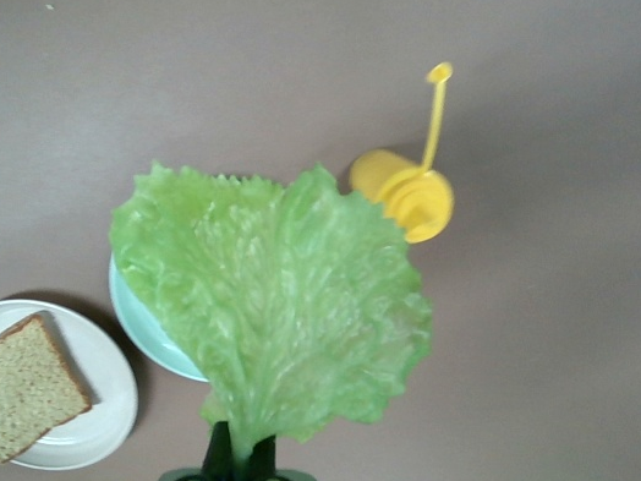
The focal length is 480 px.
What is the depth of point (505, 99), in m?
0.400
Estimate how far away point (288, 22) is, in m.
0.383
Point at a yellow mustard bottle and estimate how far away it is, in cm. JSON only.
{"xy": [410, 191], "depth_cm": 28.1}
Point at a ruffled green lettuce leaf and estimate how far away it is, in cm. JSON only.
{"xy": [275, 302], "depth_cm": 14.7}
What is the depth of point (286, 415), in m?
0.141
